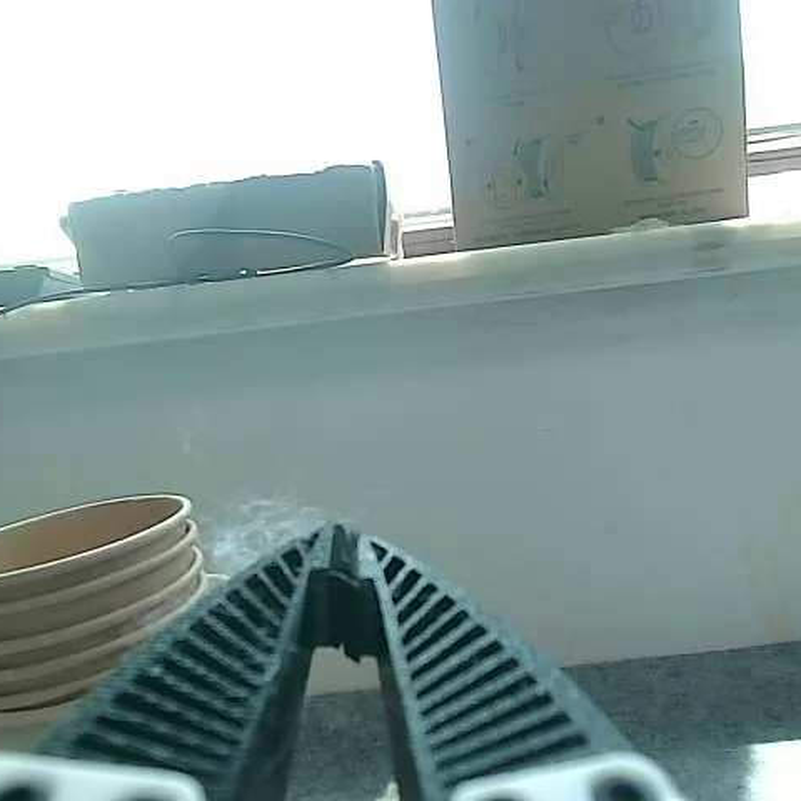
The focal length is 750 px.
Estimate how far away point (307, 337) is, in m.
0.469
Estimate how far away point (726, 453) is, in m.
0.471
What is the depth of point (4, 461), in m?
0.484
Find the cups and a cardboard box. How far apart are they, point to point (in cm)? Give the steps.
Cups: pixel (60, 576), depth ~ 18.5 cm
Cardboard box: pixel (586, 109), depth ~ 46.8 cm
Offset in the image plane ~ 30.0 cm
Depth offset = 46.8 - 18.5 = 28.3 cm
Straight-line distance = sqrt(offset in the image plane**2 + depth offset**2) = sqrt(30.0**2 + 28.3**2) = 41.2 cm
